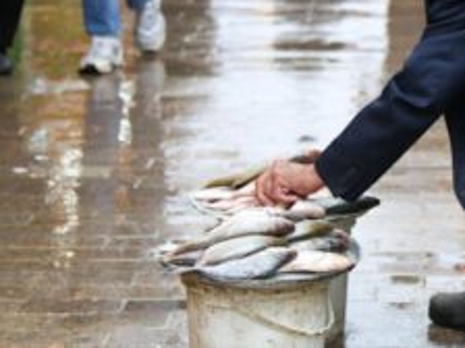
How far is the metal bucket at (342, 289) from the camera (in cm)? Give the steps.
Edge pixels: (346, 213), (330, 347)
Actual size ≈ 34.8 cm
Apparent size = √((346 − 330)² + (347 − 213)²) = 135 px
Focal length ≈ 3000 px
Distance from the camera = focal length × actual size ÷ apparent size = 3000 × 34.8 ÷ 135 = 773.3 cm
